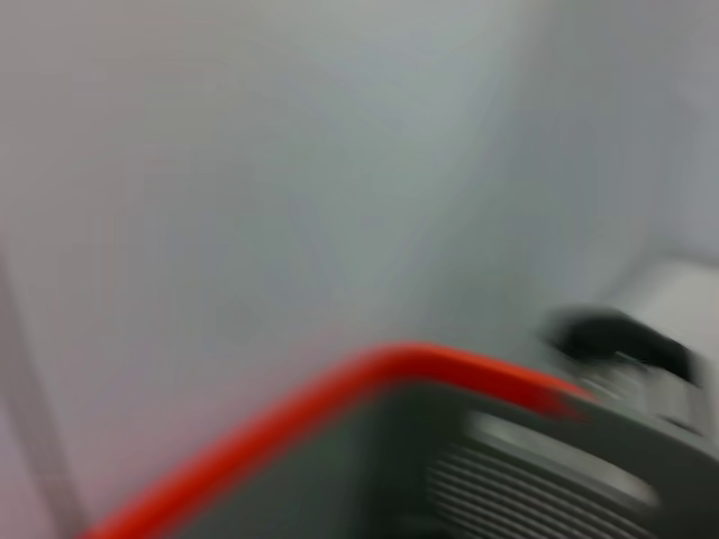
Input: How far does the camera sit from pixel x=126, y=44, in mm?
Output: 305
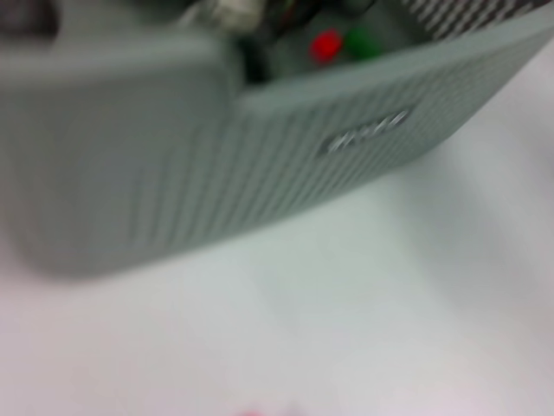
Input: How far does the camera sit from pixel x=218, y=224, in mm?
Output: 270
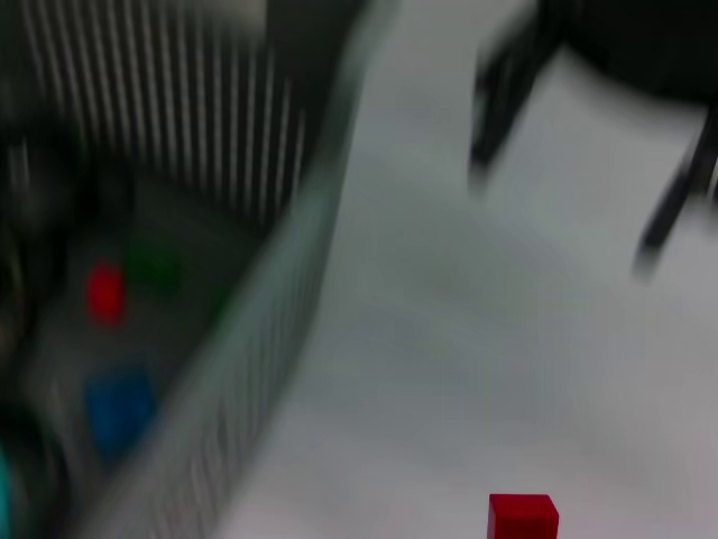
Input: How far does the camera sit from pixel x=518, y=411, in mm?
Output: 387
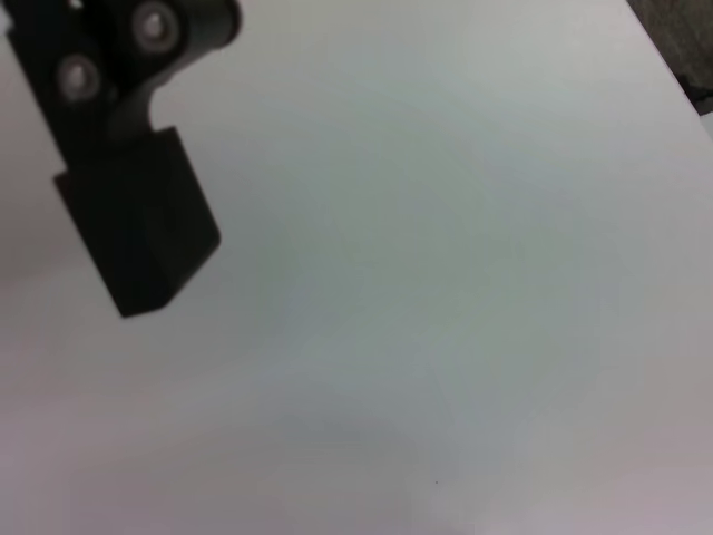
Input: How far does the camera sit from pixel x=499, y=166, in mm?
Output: 218
